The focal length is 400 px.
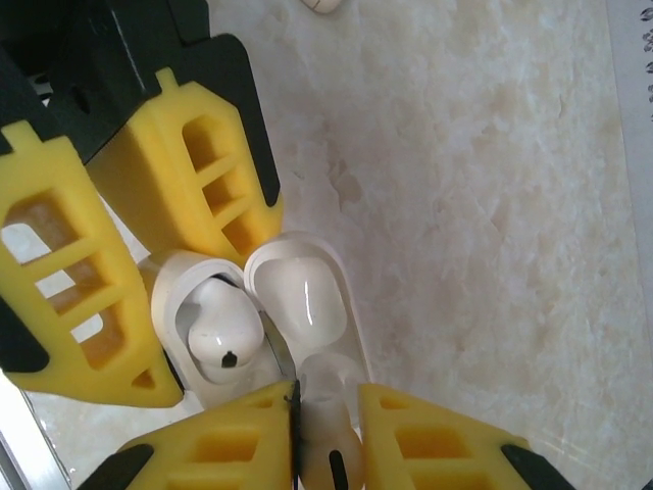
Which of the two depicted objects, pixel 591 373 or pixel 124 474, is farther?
pixel 591 373

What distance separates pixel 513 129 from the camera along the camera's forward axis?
443 mm

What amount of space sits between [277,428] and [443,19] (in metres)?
0.431

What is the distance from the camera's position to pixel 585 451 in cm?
54.3

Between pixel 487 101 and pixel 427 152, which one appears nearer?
pixel 427 152

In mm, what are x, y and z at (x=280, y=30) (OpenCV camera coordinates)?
(-38, -178, 323)

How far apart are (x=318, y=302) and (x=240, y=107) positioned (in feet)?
0.151

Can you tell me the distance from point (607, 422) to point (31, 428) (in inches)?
26.69

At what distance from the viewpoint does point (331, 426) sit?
0.276 ft

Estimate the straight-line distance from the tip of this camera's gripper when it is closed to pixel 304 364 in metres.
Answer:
0.010

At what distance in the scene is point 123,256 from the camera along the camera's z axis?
7.4 centimetres

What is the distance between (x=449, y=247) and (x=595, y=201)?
250 millimetres

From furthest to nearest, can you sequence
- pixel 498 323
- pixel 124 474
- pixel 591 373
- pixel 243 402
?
pixel 591 373, pixel 498 323, pixel 243 402, pixel 124 474

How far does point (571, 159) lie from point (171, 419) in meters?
0.518

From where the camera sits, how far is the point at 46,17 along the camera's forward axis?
73 mm

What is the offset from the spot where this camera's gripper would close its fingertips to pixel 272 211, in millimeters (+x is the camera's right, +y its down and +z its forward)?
(-14, -45, 9)

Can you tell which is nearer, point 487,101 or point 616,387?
point 487,101

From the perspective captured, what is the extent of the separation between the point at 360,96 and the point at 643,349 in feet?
1.875

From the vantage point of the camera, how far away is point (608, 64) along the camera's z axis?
1.663 ft

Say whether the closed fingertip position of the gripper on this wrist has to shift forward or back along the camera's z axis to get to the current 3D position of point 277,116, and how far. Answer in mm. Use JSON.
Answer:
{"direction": "forward", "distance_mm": 234}

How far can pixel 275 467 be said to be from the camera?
0.059m

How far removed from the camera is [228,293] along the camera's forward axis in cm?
8.5

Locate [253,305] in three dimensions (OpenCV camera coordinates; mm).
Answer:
(-16, 12, 86)

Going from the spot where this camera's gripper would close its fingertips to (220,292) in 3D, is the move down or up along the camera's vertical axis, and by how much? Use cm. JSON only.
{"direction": "up", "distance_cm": 2.6}

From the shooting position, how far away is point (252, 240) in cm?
10.2

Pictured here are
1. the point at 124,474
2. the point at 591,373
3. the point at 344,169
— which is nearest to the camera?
the point at 124,474

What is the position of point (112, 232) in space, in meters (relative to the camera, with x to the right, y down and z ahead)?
(-0.038, -0.003, 0.072)
